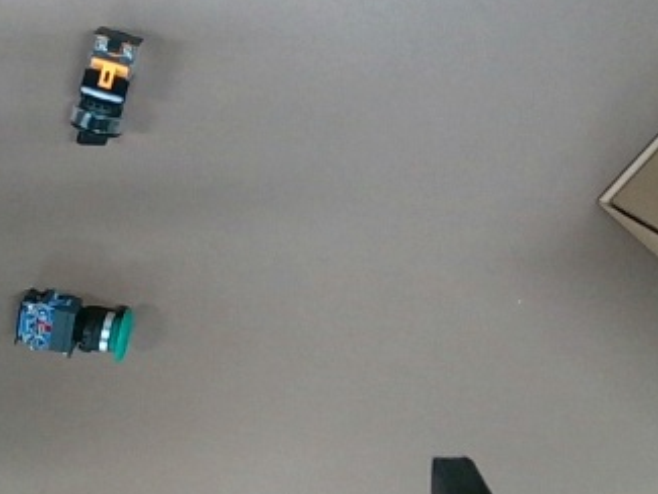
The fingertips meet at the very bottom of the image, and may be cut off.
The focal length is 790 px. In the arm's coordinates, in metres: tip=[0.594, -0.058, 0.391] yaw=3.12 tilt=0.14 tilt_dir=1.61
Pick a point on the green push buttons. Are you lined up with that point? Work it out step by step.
Green push buttons: at (71, 328)
Going straight down, the gripper lands at: (225, 128)
Offset right in the image ≈ -0.111 m
Offset up in the image ≈ -0.134 m
Image right, in the arm's axes = (cos(yaw), sin(yaw)) = (cos(3.12), sin(3.12)) = (-1.000, 0.022)
Image up, in the arm's axes = (-sin(yaw), cos(yaw)) = (-0.022, -1.000)
Move = offset right * image right + offset up * image up = -0.111 * (-1.000, 0.022) + (-0.134) * (-0.022, -1.000) = (0.114, 0.132) m
Goal = tip + move = (0.594, -0.058) + (0.114, 0.132) = (0.708, 0.074) m
Length of the move = sqrt(0.114^2 + 0.132^2) = 0.174 m
Lined up (within 0.02 m)? 0.174 >= 0.02, so no
